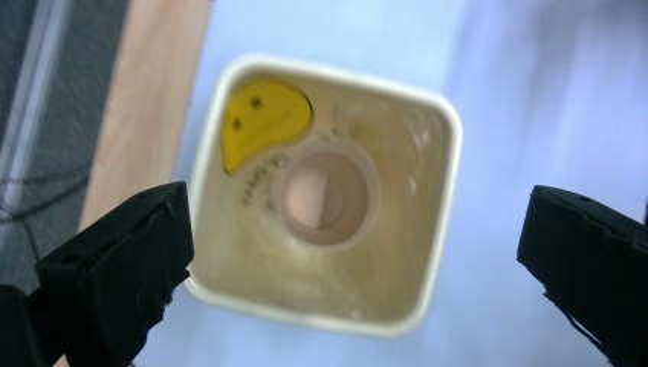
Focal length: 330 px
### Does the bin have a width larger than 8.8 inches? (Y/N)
N

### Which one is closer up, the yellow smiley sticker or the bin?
the bin

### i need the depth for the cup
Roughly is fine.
approximately 13 inches

